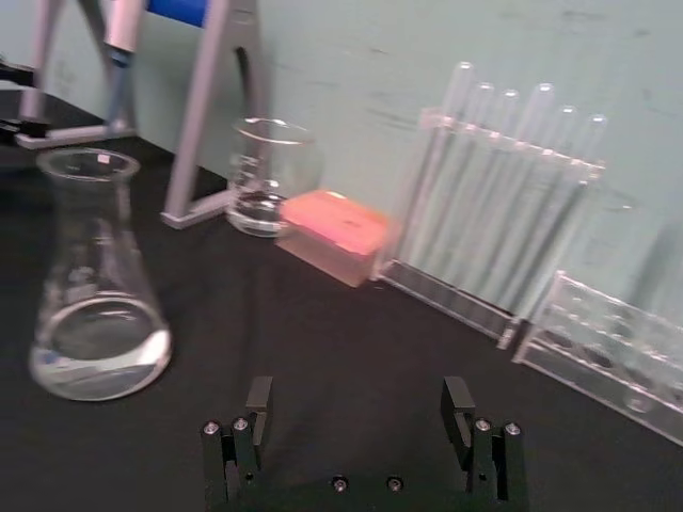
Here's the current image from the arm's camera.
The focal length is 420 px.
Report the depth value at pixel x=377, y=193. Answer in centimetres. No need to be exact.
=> approx. 50 cm
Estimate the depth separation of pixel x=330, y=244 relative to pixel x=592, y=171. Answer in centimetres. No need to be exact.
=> approx. 8 cm
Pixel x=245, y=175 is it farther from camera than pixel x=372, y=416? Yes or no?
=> yes
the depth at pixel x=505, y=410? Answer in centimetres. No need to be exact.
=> approx. 33 cm
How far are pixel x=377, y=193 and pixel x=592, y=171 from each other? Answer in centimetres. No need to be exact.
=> approx. 23 cm
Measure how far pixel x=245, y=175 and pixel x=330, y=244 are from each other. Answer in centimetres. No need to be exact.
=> approx. 12 cm
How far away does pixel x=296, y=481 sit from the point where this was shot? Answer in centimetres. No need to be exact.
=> approx. 25 cm
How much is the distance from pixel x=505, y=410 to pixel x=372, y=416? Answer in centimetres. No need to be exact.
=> approx. 11 cm
